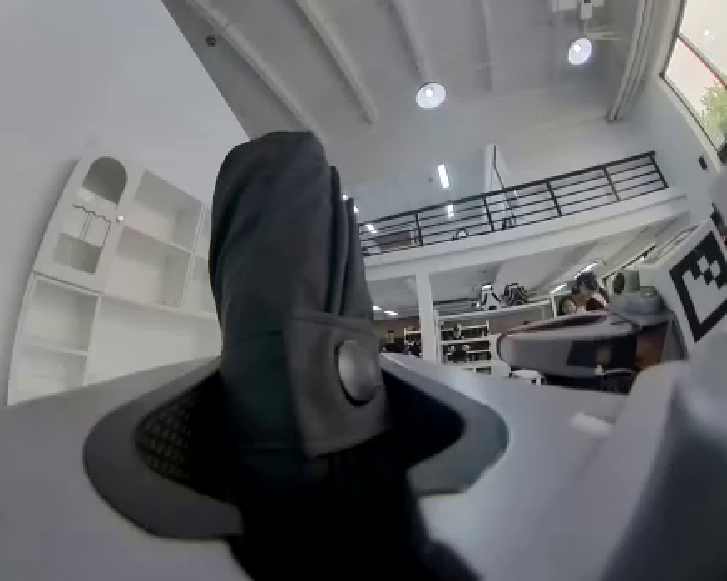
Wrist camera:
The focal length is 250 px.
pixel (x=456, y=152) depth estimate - 6.12 m
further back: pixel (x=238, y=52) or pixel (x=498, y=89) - Pixel (x=498, y=89)
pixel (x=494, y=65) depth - 3.94 m
